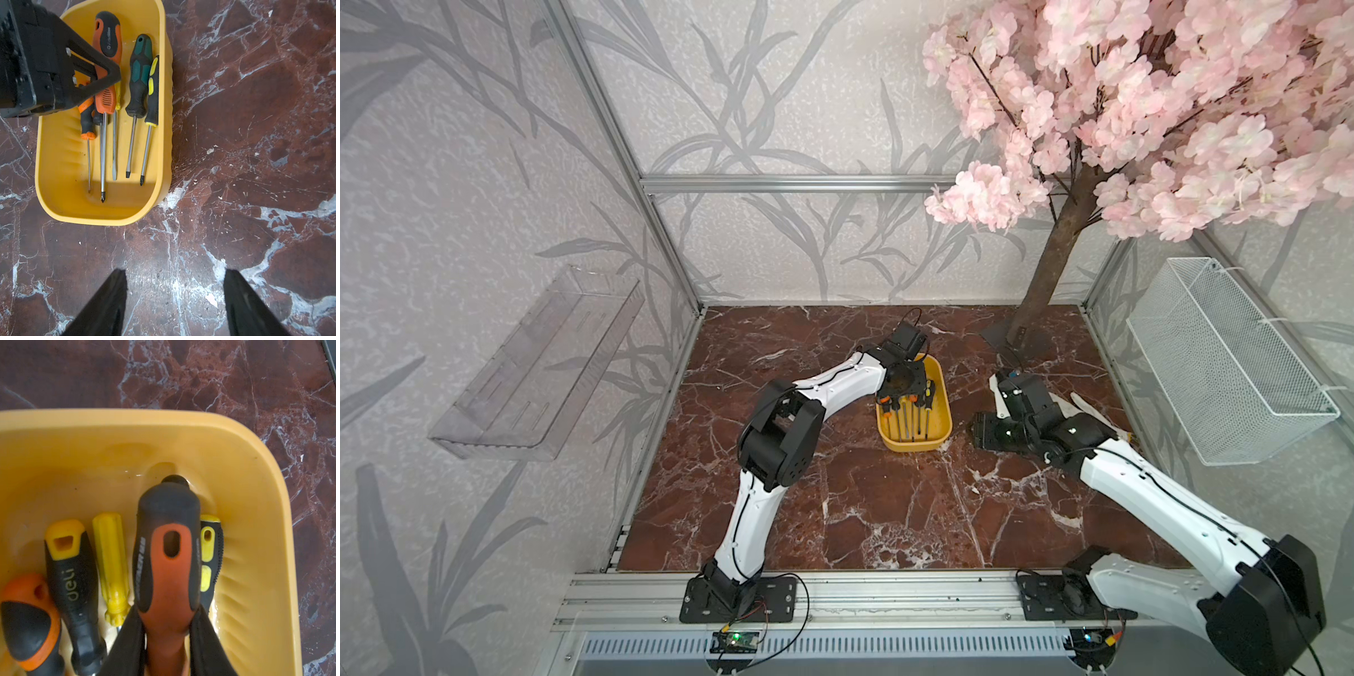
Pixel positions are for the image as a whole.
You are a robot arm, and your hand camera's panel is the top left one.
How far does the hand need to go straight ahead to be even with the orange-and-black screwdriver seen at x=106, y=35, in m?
around 0.178m
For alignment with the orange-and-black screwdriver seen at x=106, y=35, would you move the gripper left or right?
left
